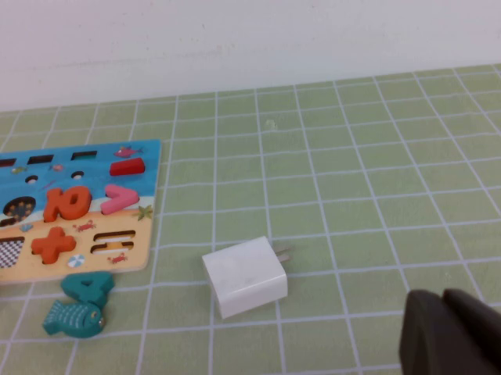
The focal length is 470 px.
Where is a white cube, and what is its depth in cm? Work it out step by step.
Pixel: (246, 273)
Opposite edges: (211, 287), (279, 263)
Span in the image = √((279 - 211)² + (287 - 263)²) = 72 px
Actual span ≈ 5.2 cm
Depth = focal length · actual span / span in the image = 470 · 5.2 / 72 = 33.9 cm
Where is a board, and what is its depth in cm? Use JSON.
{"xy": [77, 203], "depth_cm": 42.8}
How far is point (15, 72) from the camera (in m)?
0.562
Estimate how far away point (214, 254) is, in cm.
35.5
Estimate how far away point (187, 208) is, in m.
0.431
